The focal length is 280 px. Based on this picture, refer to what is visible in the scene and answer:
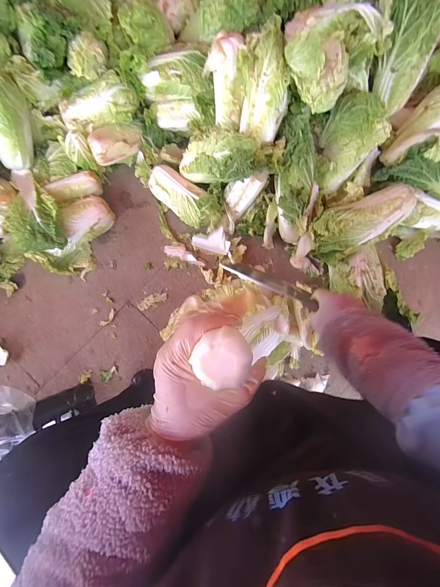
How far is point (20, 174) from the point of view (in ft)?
2.25

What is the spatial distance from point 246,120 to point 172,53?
0.764ft

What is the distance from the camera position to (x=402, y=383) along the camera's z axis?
12.37 inches

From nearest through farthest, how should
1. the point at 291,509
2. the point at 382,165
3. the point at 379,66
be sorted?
the point at 291,509, the point at 379,66, the point at 382,165

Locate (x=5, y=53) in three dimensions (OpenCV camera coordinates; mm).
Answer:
(-452, -506, 583)

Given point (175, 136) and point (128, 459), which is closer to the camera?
point (128, 459)

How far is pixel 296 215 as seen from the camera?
638mm

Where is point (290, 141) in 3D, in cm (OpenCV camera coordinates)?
(15.1, -32.6, 59.4)

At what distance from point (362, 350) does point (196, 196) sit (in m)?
0.49

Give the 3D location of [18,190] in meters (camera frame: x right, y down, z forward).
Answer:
(-0.481, -0.247, 0.662)

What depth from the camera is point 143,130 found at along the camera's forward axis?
705mm

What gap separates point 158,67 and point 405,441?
2.689ft

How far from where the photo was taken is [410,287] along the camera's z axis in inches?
29.30

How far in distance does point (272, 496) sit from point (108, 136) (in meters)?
0.76

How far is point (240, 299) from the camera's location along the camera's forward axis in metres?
0.25

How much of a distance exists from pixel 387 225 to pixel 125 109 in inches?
26.18

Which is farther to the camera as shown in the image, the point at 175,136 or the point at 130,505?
the point at 175,136

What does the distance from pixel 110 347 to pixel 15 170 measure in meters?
0.49

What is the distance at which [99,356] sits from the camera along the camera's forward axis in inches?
28.18

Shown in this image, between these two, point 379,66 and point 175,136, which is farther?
point 175,136

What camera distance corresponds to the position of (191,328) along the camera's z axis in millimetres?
217

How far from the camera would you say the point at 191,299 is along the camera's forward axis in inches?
11.37

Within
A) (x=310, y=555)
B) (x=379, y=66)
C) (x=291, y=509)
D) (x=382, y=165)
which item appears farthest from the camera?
(x=382, y=165)
